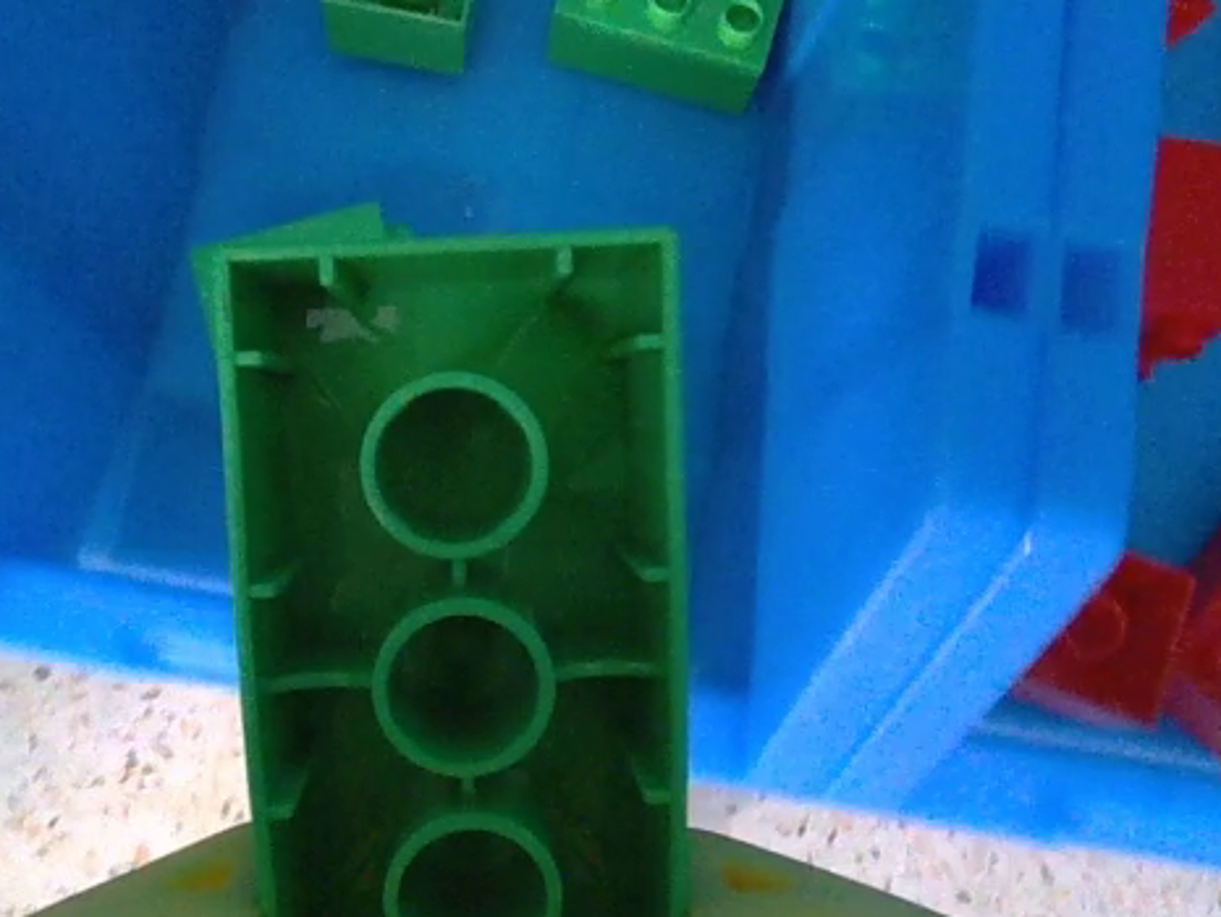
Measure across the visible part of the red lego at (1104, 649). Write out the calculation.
True span ≈ 3.4 cm
Opposite edges: (1082, 718), (1136, 556)
Span in the image = √((1136 - 1082)² + (718 - 556)²) = 171 px
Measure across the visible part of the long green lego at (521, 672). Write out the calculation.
True span ≈ 3.1 cm
Opposite edges: (244, 684), (684, 666)
Span in the image = √((684 - 244)² + (684 - 666)²) = 440 px
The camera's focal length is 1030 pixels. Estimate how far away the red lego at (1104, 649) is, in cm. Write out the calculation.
Depth = focal length × true span / span in the image = 1030 × 3.4 / 171 = 20.5 cm
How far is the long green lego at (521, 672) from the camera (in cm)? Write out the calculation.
Depth = focal length × true span / span in the image = 1030 × 3.1 / 440 = 7.3 cm
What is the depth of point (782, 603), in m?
0.16
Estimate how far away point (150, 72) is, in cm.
20.1
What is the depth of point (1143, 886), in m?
0.21
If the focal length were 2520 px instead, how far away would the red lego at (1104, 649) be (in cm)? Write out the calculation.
Depth = focal length × true span / span in the image = 2520 × 3.4 / 171 = 50.1 cm
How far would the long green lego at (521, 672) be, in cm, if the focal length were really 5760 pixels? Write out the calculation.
Depth = focal length × true span / span in the image = 5760 × 3.1 / 440 = 40.6 cm
